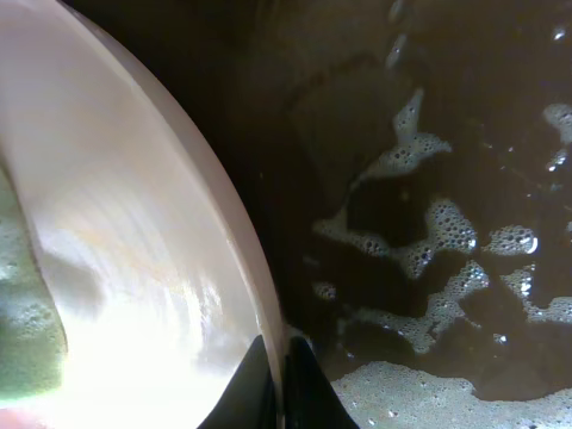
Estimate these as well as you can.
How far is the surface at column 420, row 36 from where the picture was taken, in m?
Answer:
0.065 metres
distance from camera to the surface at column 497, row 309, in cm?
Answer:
7.5 centimetres
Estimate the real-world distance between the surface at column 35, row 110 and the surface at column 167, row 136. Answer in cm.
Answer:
4.3 centimetres
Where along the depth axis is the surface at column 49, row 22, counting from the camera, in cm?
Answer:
9.1 centimetres
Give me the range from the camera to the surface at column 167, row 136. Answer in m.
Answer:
0.090 metres
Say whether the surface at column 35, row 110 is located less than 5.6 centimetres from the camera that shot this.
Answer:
No
